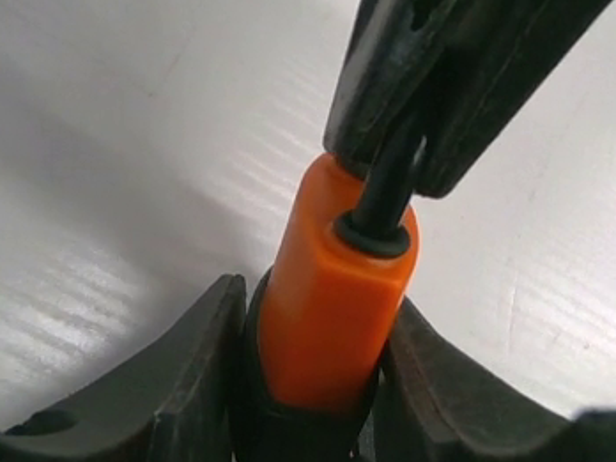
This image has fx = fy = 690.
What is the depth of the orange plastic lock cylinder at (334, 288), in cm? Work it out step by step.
Real size ≈ 2.0 cm
Edge pixels: (274, 268), (396, 309)
Size in pixels = √((396 − 274)² + (309 − 268)²) = 129 px
Distance from the camera = focal length × real size / size in pixels = 690 × 2.0 / 129 = 10.7 cm
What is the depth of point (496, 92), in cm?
8.4
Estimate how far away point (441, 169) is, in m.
0.10
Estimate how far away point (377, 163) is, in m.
0.10
